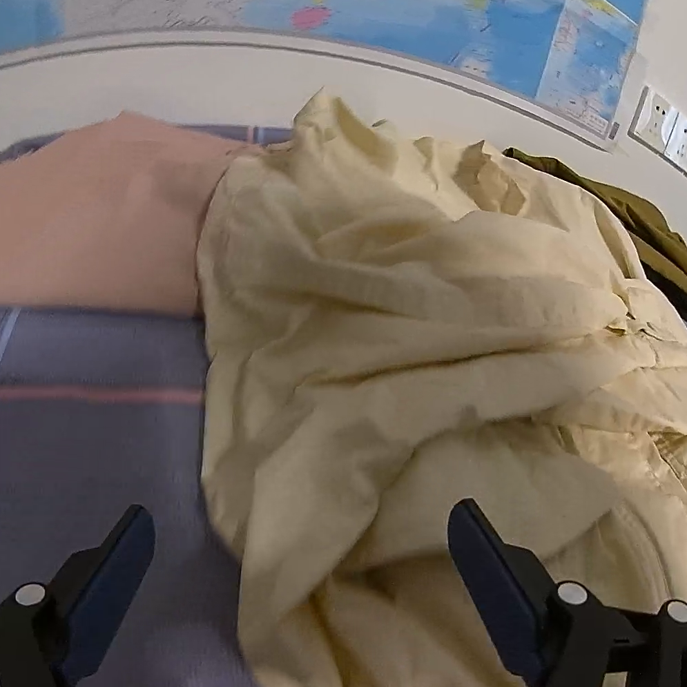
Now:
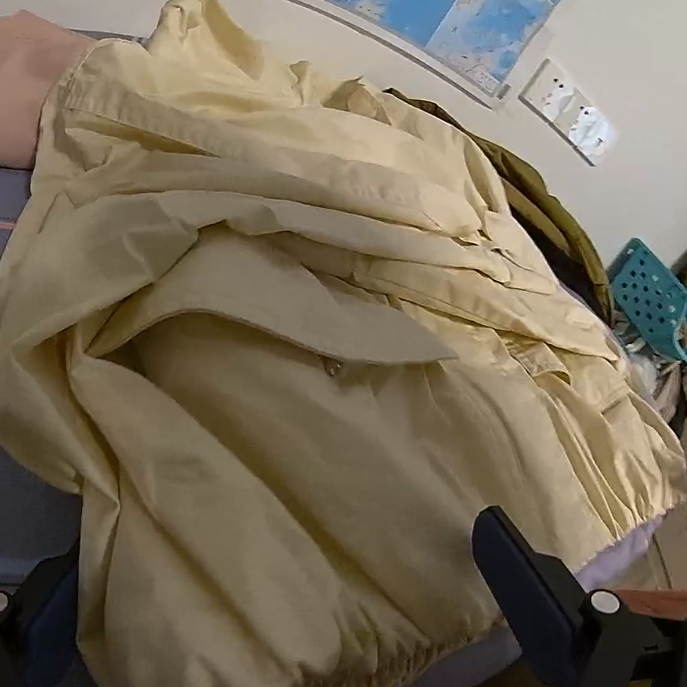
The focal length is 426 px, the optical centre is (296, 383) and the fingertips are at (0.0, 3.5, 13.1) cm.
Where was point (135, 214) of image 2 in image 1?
[356, 437]
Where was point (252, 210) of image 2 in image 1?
[456, 412]
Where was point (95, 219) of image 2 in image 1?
[321, 447]
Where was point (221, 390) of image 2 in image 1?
[447, 601]
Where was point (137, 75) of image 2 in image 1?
[294, 219]
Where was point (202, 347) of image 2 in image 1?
[427, 558]
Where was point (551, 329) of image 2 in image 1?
out of view
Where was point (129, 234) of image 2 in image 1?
[356, 463]
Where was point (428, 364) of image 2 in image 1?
[602, 517]
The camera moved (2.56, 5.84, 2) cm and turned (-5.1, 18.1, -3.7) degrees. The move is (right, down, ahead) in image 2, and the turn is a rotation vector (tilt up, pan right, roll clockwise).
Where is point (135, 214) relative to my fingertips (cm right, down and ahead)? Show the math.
Same point in image 1: (356, 437)
Lens distortion: too large to triangulate
Estimated depth ~ 12.4 cm
Right of the camera ~ -5.2 cm
Down from the camera ~ -5.5 cm
From the fingertips = (right, down, depth) - fingertips = (-5.2, -5.5, 12.4) - (0.0, 3.5, 13.1) = (-5.2, -9.0, -0.7) cm
Would closing now pinch that exact spot? no
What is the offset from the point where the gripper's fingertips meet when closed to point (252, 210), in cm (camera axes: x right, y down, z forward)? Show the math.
Same point in image 1: (456, 412)
Lens distortion: too large to triangulate
Estimated depth ~ 14.8 cm
Right of the camera ~ -1.6 cm
Down from the camera ~ -6.4 cm
From the fingertips = (right, down, depth) - fingertips = (-1.6, -6.4, 14.8) - (0.0, 3.5, 13.1) = (-1.6, -9.9, 1.7) cm
Would closing now pinch that exact spot? no
